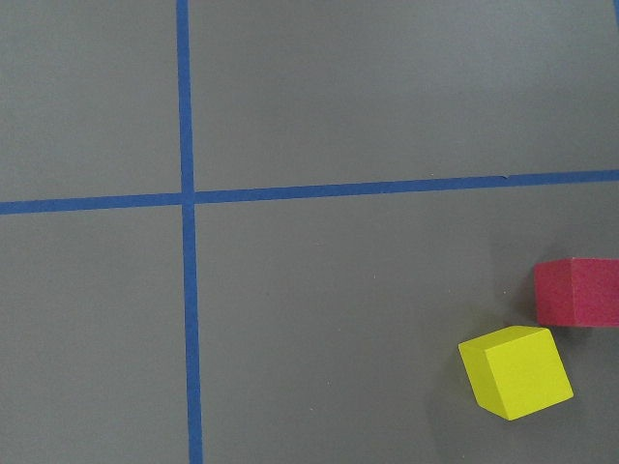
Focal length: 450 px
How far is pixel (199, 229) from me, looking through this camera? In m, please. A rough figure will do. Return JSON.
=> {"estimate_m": 0.36}
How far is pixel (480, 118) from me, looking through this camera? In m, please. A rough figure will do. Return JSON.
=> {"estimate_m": 0.39}
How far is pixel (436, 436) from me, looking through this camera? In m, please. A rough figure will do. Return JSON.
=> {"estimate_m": 0.35}
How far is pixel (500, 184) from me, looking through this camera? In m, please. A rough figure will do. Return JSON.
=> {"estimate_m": 0.38}
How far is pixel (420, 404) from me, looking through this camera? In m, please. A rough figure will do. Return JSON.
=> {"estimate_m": 0.35}
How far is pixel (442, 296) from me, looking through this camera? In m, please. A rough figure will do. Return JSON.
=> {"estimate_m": 0.37}
